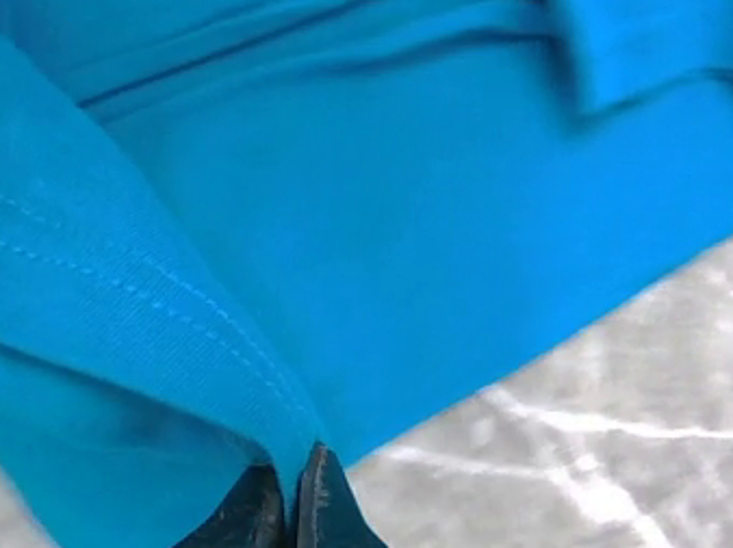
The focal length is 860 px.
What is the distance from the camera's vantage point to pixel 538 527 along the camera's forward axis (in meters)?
0.28

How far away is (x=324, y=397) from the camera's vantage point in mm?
251

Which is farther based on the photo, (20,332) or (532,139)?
(532,139)

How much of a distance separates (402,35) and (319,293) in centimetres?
7.9

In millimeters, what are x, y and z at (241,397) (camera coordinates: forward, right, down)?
(127, -19, 19)

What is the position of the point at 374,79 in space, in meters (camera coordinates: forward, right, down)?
(0.261, 0.002, -0.057)

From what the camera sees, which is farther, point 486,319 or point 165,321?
point 486,319

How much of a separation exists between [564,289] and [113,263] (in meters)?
0.18

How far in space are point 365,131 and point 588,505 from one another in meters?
0.15

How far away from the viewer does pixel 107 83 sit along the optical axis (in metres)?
0.24

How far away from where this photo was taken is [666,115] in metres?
0.29

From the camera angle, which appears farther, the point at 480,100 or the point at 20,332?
the point at 480,100

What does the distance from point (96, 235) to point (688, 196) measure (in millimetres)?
218

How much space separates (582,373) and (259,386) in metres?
0.18

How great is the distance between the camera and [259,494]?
0.12m

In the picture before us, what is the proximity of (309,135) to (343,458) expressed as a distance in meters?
0.10

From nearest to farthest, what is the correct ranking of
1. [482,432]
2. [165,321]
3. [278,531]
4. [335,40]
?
[278,531] → [165,321] → [335,40] → [482,432]

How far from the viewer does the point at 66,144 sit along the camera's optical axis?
0.14 metres

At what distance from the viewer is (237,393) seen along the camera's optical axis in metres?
0.13

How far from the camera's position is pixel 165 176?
0.801 feet

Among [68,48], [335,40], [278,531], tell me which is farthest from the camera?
[335,40]

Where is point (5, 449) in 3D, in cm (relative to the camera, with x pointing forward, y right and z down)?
(23.3, -10.2, 5.0)

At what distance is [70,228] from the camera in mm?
127
